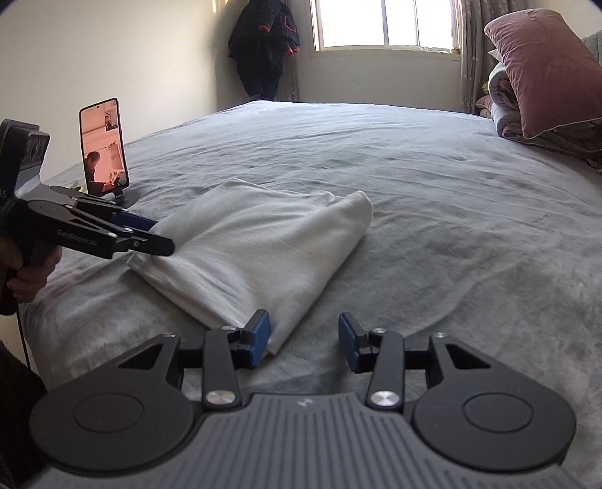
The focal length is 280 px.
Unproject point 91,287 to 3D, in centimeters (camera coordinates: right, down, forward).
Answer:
(-20.0, 3.5, 20.6)

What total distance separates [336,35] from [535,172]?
252.8 centimetres

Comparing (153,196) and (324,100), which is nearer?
(153,196)

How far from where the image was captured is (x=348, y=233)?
22.5 centimetres

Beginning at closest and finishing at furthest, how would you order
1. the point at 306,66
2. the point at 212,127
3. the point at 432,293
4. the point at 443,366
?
the point at 443,366 < the point at 432,293 < the point at 212,127 < the point at 306,66

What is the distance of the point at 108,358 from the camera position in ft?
0.47

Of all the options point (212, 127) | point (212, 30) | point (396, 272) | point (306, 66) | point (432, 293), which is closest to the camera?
point (432, 293)

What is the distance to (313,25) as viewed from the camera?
2.01m

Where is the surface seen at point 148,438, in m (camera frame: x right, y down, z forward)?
(-0.031, 0.037, 0.040)

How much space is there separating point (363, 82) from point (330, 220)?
8.127 feet

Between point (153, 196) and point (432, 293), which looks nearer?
point (432, 293)

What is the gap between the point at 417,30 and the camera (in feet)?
5.83

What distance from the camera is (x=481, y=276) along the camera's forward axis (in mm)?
188

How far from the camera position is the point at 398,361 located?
0.07m

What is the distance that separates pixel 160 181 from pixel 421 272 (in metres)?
0.47

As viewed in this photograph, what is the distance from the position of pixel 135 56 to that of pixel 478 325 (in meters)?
2.18

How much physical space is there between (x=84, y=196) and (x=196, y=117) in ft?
7.00

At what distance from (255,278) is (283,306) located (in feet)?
0.12

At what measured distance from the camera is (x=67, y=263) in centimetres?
24.3

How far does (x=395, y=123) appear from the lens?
812 mm

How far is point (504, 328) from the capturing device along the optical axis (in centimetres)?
14.2

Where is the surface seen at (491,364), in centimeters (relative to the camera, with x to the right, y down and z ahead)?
(5.3, 3.2, 6.1)

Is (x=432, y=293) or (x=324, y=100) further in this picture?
(x=324, y=100)
